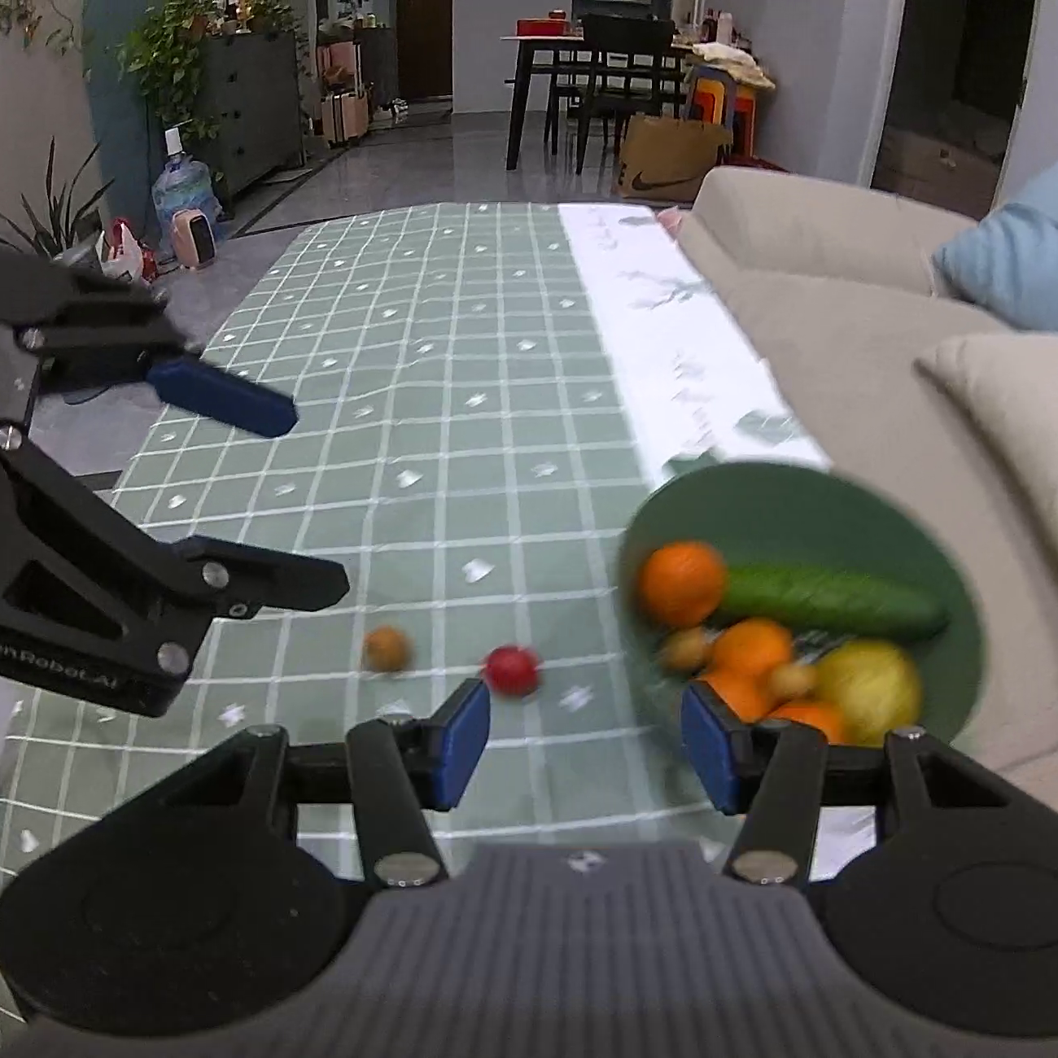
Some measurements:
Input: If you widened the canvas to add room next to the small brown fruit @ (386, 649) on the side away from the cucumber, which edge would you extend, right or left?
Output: Left.
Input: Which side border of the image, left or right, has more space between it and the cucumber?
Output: Left.
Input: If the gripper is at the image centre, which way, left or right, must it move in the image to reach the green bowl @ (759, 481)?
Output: Right.
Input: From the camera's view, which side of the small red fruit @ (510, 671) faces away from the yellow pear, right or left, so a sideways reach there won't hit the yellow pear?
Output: Left.
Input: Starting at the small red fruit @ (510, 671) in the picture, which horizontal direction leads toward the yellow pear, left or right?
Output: Right.
